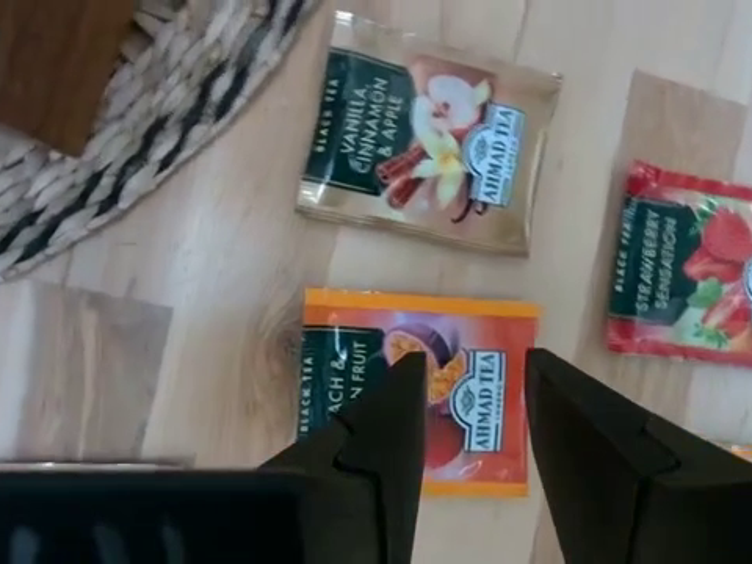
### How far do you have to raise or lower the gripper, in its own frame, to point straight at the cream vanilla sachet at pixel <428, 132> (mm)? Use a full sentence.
According to the wrist camera, the cream vanilla sachet at pixel <428, 132> sits relative to the claw's center line at 46mm up.

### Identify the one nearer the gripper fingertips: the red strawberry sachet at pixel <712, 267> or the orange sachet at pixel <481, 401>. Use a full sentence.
Considering the red strawberry sachet at pixel <712, 267> and the orange sachet at pixel <481, 401>, the one nearest the gripper tips turns out to be the orange sachet.

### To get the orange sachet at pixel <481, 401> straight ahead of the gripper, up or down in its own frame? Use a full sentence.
In the gripper's own frame, pointing straight at the orange sachet at pixel <481, 401> requires the gripper to move down.

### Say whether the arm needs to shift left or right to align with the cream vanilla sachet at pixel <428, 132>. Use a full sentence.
With the gripper as reference, the cream vanilla sachet at pixel <428, 132> sits to the left.

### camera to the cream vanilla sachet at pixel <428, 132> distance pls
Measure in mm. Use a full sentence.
The estimated depth of the cream vanilla sachet at pixel <428, 132> from the camera is 163mm.

